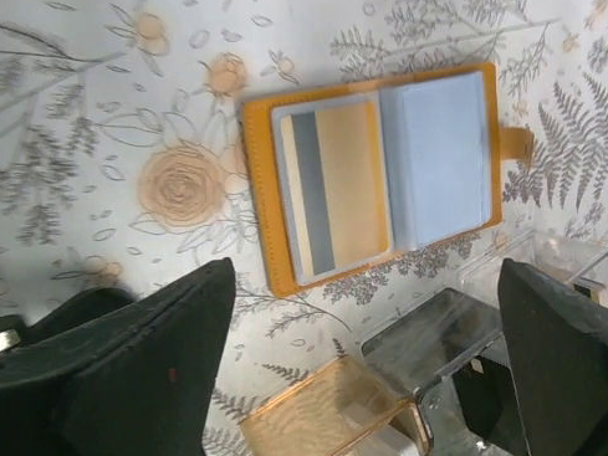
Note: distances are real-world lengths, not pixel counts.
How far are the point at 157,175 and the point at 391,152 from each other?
120 mm

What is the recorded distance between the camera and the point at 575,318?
0.094 meters

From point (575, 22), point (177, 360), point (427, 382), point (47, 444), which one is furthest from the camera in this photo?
point (575, 22)

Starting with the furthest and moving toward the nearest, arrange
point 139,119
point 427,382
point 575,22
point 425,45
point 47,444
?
point 575,22 > point 425,45 > point 427,382 > point 139,119 > point 47,444

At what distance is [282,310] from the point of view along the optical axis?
0.297 m

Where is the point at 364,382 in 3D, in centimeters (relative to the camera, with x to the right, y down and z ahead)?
(3.4, 8.3, 29.2)

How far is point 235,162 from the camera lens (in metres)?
0.266

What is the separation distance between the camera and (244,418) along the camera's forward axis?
12.00 inches

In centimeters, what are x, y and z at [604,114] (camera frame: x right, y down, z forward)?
(22.3, -8.4, 36.6)

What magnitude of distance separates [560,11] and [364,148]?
17.4cm

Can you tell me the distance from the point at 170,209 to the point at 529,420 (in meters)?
0.188

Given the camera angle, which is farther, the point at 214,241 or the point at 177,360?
the point at 214,241

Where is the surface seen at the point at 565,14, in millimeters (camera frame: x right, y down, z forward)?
(173, -142, 328)

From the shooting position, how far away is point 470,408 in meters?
0.363

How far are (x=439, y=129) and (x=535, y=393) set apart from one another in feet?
0.673

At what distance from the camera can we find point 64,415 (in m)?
0.073

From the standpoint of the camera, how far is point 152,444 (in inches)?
3.94

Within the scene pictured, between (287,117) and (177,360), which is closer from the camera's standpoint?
(177,360)

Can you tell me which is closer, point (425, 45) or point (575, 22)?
point (425, 45)

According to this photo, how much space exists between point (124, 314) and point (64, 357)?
0.84 inches

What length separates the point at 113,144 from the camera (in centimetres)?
24.3

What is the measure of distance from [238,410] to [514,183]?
8.78 inches

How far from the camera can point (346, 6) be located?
0.268m
